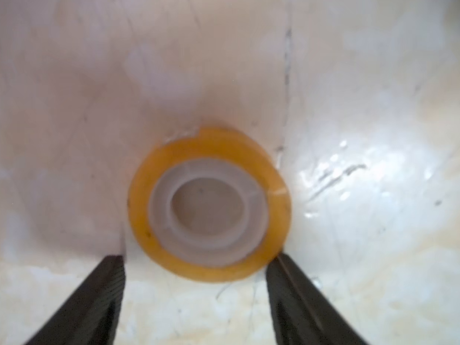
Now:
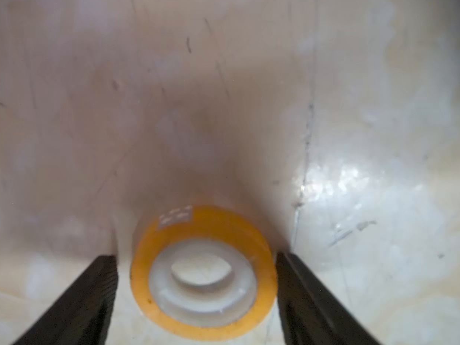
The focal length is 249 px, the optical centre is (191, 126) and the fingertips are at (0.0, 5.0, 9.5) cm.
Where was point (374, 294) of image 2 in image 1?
[366, 249]
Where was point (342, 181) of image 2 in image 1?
[327, 120]
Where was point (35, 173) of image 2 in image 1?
[4, 121]
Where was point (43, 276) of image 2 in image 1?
[19, 235]
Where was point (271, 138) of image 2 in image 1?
[247, 73]
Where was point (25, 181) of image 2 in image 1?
out of view
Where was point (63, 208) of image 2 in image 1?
[34, 160]
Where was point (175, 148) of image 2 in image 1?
[146, 88]
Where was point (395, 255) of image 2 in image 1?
[388, 203]
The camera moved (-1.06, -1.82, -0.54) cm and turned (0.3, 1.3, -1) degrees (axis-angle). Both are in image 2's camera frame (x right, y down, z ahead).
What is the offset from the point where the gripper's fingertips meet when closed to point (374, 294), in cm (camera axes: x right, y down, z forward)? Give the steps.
In image 1: (366, 249)
Lens distortion: small
Corrected for the turn = (366, 249) rotated by (-0.3, -1.3, 1) degrees = (356, 252)
Shift in y = 252 − 294 = -42 px
Pixels from centre = 252 − 126 = 126 px
Depth = (focal length × move down − pixels from centre × move ahead) / shift = (249 × (-1.82) − 126 × (-0.54)) / (-42) = (-453.18 − (-68.04)) / (-42) = -385.14 / (-42) = 9.2 cm
Right of the camera ≈ 6.8 cm
Down from the camera ≈ 5.8 cm
Offset = (right, down, depth) − fingertips = (6.8, 5.8, 9.2) − (0.0, 5.0, 9.5) = (6.8, 0.8, -0.3) cm
Between the fingers? no
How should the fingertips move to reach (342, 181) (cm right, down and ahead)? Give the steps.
In image 1: (327, 120)
Lens distortion: small
Corrected for the turn = (327, 120) rotated by (-0.3, -1.3, 1) degrees = (320, 124)
Shift in y = 124 − 181 = -57 px
Pixels from centre = 124 − 126 = -2 px
Depth = (focal length × move down − pixels from centre × move ahead) / shift = (249 × (-1.82) − (-2) × (-0.54)) / (-57) = (-453.18 − 1.08) / (-57) = -454.26 / (-57) = 8.0 cm
Right of the camera = (x − centre x) × depth / focal length = (342 − 191) × 8.0 / 249 = 4.9 cm
Down from the camera = (y − centre y) × depth / focal length = (181 − 126) × 8.0 / 249 = 1.8 cm
Offset = (right, down, depth) − fingertips = (4.9, 1.8, 8.0) − (0.0, 5.0, 9.5) = (4.9, -3.2, -1.5) cm
Between the fingers? no
